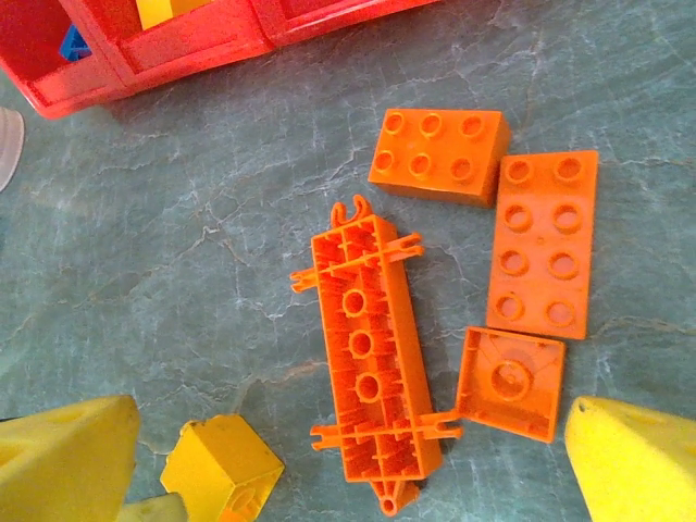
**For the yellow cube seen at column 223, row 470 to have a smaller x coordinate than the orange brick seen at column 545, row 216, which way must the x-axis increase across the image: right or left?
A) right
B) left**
A

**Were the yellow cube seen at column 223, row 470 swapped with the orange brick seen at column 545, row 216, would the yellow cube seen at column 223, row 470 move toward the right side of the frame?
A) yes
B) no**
A

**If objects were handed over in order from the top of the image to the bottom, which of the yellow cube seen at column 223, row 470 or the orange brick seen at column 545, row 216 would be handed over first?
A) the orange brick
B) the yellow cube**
A

